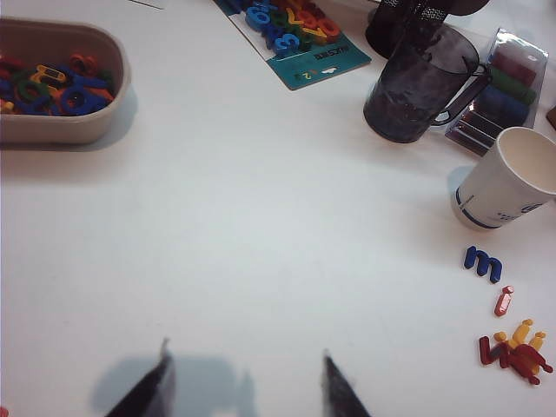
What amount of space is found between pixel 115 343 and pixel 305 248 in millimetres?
159

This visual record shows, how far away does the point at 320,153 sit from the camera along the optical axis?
0.396 metres

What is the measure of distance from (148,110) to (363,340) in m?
0.278

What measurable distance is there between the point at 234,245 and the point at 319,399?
0.130 metres

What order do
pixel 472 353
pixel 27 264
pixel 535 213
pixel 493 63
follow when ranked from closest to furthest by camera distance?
pixel 27 264 < pixel 472 353 < pixel 535 213 < pixel 493 63

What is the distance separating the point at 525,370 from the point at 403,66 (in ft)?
0.923

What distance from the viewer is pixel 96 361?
257 mm

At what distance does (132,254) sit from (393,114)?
0.929 ft

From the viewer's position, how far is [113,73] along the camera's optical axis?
1.149 ft

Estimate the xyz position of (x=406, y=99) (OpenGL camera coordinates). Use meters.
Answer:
(0.121, 0.106, -0.390)

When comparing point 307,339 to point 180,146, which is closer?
point 307,339

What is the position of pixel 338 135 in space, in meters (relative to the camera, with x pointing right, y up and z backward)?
(0.058, 0.076, -0.416)

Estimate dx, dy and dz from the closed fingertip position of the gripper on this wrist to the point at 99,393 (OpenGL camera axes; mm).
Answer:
(-106, -79, -152)

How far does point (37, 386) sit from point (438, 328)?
0.291 metres

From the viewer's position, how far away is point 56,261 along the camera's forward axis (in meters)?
0.283

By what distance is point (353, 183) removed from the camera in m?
0.386

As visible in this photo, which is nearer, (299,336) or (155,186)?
(299,336)

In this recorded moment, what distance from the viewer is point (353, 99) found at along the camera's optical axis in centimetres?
45.1

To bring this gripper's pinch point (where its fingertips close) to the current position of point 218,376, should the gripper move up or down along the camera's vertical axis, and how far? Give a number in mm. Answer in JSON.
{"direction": "down", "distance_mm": 78}

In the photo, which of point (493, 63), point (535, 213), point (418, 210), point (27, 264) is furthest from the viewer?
point (493, 63)

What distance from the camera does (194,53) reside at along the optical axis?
0.427 m

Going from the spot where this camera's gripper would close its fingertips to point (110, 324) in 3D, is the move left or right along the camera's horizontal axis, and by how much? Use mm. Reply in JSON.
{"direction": "left", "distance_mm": 108}

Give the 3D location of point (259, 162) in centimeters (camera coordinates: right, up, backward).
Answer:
(-2.2, 4.2, -37.2)

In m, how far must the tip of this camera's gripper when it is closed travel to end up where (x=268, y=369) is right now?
0.199

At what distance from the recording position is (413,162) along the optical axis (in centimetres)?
42.1

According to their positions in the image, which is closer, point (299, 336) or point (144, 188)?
point (299, 336)

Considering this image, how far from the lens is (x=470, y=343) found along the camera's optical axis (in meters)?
0.327
